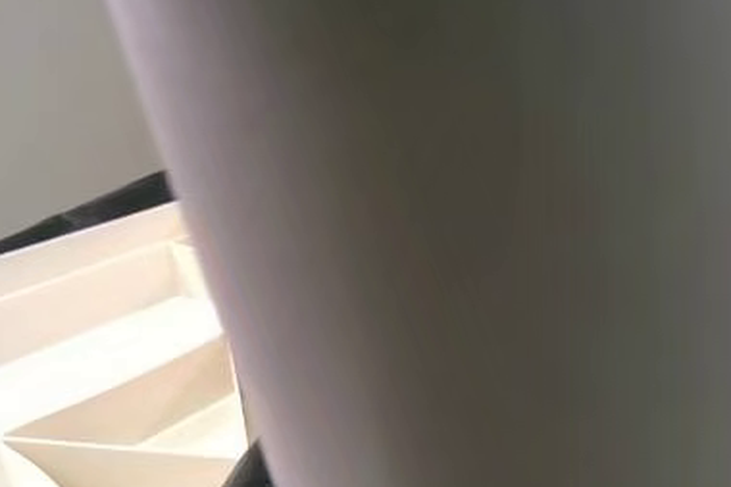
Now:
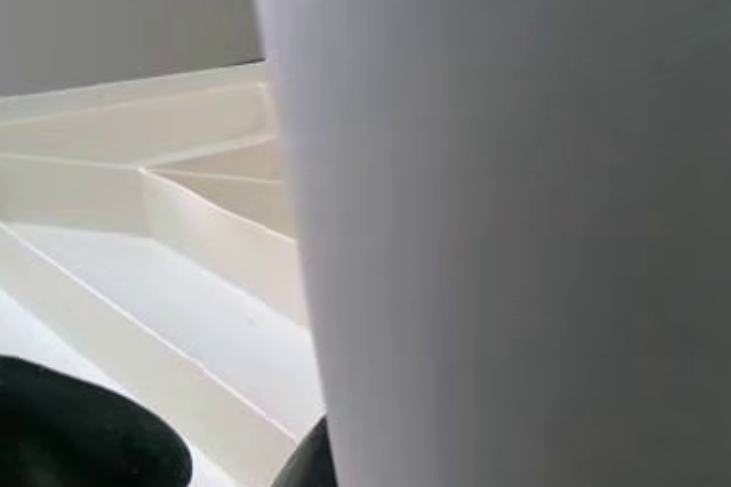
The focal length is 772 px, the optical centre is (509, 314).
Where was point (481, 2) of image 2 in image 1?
out of view
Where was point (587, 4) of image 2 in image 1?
out of view
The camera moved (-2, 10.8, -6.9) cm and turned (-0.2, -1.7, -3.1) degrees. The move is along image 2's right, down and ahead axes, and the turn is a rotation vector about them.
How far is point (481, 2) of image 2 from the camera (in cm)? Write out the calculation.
Match in image 1: out of view, so can't triangulate
Depth by eye ≈ 4.5 cm
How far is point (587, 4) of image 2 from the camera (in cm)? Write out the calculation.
Match in image 1: out of view, so can't triangulate
Depth by eye ≈ 4.4 cm
